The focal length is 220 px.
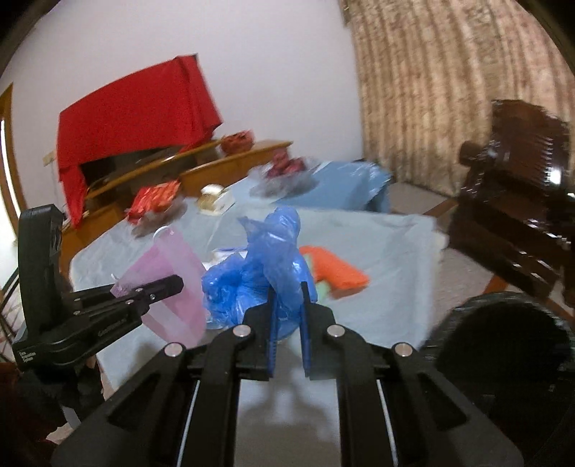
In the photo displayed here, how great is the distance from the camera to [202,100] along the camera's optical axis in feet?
3.78

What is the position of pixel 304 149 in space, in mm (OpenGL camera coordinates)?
(154, 843, -2043)

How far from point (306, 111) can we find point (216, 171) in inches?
44.84

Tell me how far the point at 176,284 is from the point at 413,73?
7.664ft

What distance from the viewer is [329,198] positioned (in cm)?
69.0

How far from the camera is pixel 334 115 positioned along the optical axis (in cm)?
203.7

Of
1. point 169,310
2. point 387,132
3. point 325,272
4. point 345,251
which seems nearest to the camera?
point 169,310

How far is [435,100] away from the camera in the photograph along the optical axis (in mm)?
1356

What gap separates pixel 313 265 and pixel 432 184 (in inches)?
79.80

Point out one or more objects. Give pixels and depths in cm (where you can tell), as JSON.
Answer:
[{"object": "crumpled blue plastic bag", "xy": [265, 273]}, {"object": "bin", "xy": [503, 352]}, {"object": "mask", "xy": [190, 289], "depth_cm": 20.3}]

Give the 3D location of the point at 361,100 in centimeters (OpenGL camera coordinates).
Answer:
(84.1, 155.4, -208.4)

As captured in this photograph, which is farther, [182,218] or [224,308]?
[182,218]

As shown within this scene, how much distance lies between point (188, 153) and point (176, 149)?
189mm

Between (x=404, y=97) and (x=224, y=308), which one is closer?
(x=224, y=308)

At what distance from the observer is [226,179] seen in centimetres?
139.5

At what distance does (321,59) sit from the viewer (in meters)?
1.68

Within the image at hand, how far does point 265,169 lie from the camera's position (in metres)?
0.82

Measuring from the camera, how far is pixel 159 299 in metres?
0.16
